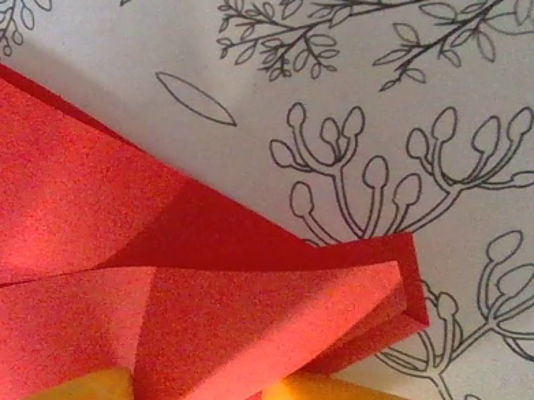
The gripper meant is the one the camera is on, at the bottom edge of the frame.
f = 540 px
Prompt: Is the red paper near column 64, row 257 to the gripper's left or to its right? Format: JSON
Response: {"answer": "left"}

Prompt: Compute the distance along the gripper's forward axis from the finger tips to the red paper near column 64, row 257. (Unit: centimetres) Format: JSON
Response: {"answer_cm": 0.8}

